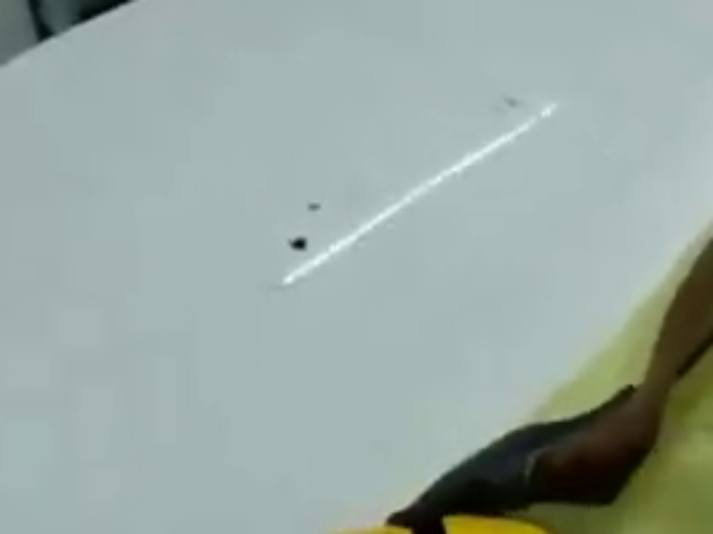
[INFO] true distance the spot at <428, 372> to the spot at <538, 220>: 13.3 centimetres.
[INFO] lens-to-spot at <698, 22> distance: 58.6 centimetres.
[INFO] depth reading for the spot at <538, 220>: 34.5 centimetres.
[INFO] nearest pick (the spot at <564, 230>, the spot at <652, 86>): The spot at <564, 230>.
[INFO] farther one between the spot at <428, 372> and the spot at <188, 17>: The spot at <188, 17>.
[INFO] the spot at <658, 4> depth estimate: 62.6 centimetres.
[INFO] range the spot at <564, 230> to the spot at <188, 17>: 54.7 centimetres.
